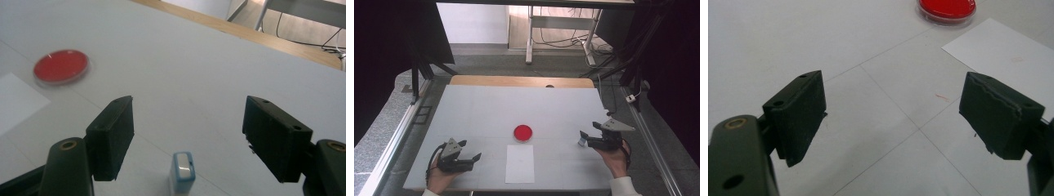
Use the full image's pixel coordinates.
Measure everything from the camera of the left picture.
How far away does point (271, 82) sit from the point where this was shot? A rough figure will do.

About 29 cm from the camera.

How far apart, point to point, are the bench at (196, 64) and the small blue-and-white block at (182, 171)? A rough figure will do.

I get 21 cm.

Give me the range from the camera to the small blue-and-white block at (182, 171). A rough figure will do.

Roughly 13 cm from the viewpoint.

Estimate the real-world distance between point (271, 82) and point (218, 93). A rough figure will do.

About 10 cm apart.

